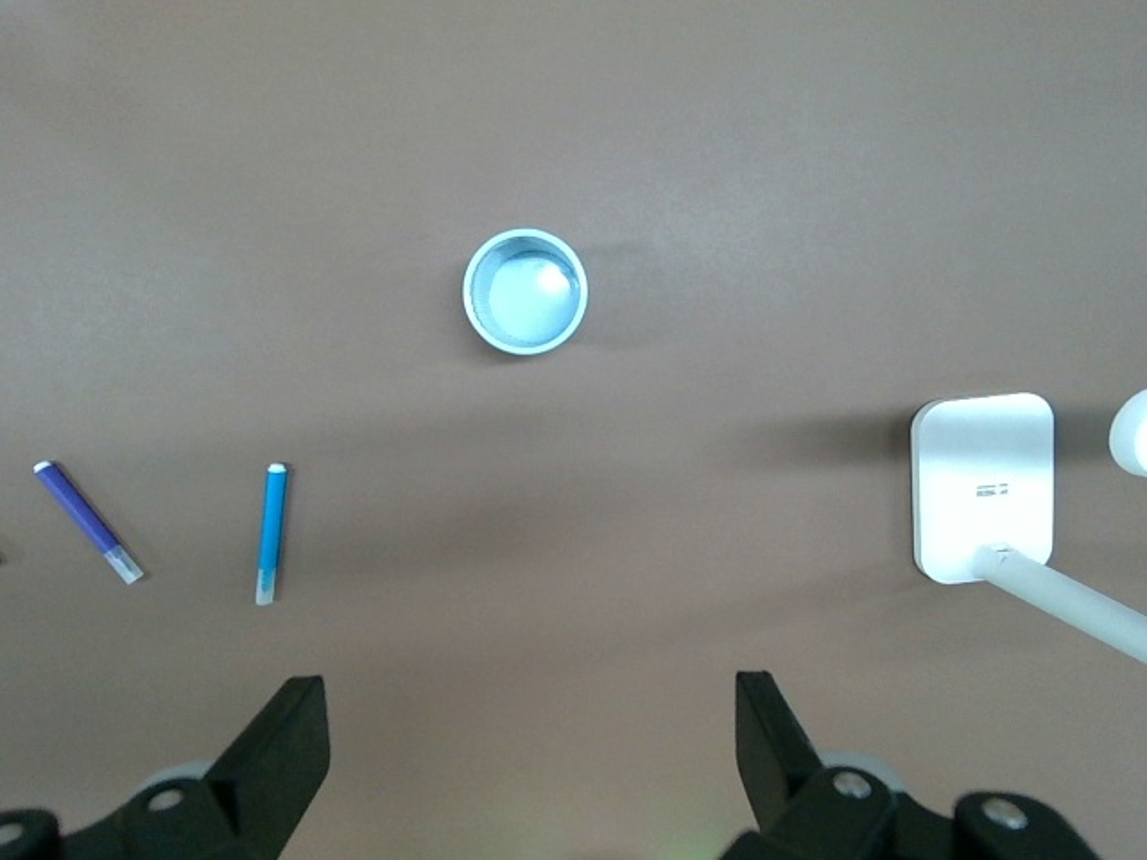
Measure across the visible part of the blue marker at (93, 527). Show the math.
Physical size ≈ 13.1 cm
Edge pixels: (41, 463), (136, 579)
Size in the image = √((136 - 41)² + (579 - 463)²) = 150 px
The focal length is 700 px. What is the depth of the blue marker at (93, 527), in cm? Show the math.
Distance = focal length · physical size / size in the image = 700 · 13.1 / 150 = 61.1 cm
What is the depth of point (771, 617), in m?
0.65
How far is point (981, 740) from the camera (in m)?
0.67
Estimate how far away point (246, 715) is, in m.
0.67
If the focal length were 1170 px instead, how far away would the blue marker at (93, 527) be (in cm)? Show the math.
Distance = focal length · physical size / size in the image = 1170 · 13.1 / 150 = 102.2 cm
